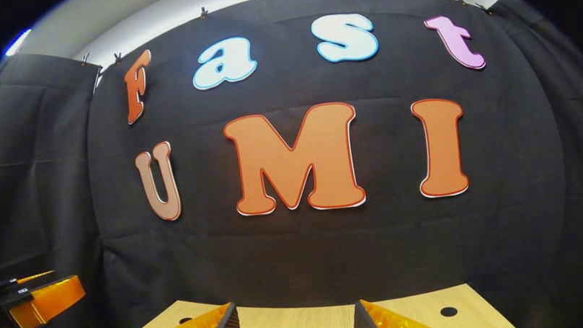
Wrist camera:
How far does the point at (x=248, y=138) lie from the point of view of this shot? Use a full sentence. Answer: The distance from the camera to the point at (x=248, y=138) is 0.652 m.
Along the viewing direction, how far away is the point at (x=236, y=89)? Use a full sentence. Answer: The point at (x=236, y=89) sits 0.679 m from the camera.
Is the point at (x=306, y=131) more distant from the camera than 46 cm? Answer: Yes.
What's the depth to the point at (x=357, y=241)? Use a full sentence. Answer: Seen from the camera, the point at (x=357, y=241) lies at a depth of 0.604 m.
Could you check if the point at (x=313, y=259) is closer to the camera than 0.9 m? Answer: Yes.
